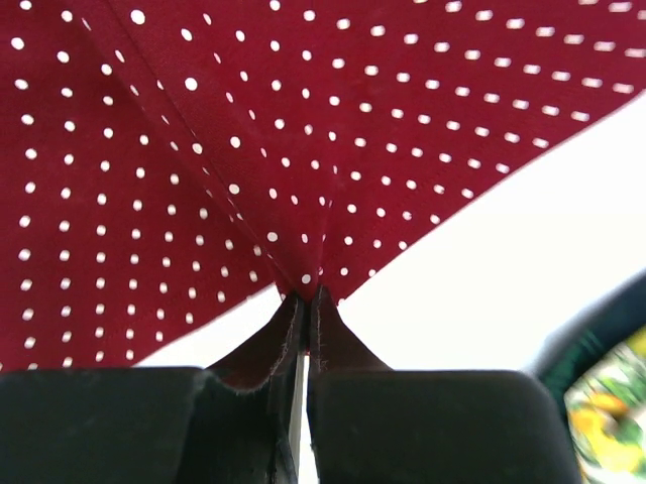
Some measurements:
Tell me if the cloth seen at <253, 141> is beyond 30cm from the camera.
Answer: no
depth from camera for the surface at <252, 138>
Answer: 14.5cm
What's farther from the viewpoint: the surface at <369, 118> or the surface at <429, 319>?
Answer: the surface at <429, 319>
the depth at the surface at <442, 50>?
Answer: 15.2cm
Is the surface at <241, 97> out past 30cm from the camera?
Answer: no
